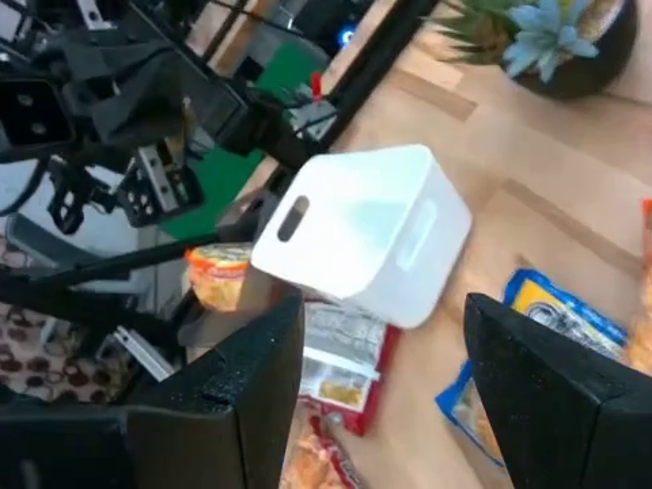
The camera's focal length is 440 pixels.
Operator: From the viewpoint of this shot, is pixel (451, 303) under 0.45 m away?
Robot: yes
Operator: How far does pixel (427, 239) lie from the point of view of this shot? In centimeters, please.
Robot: 34.1 cm
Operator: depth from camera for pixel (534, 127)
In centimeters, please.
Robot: 36.3 cm
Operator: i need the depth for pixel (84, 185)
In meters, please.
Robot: 1.754 m
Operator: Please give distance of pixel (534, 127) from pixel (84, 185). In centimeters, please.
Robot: 177.7 cm
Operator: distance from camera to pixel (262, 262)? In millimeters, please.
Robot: 454 mm
